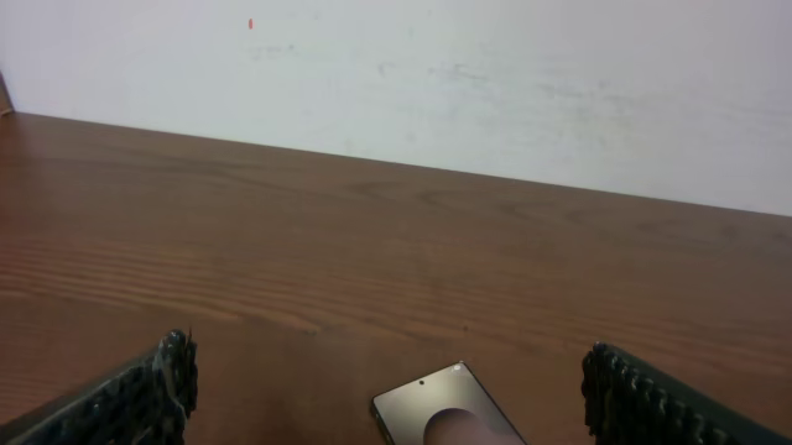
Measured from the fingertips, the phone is 189 mm away.
